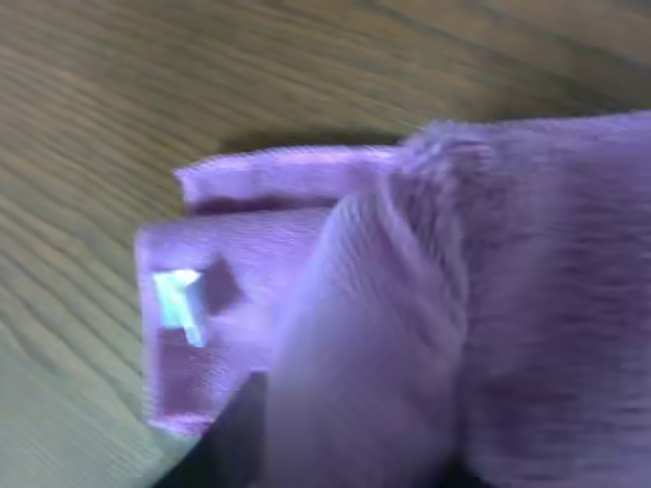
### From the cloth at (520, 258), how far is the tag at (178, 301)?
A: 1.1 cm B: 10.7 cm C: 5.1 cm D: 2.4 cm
B

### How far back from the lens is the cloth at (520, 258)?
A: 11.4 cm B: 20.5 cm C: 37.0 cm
A

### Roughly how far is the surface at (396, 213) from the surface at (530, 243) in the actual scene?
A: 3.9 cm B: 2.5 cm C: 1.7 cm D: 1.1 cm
A

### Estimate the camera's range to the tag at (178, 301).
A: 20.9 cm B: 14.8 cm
B

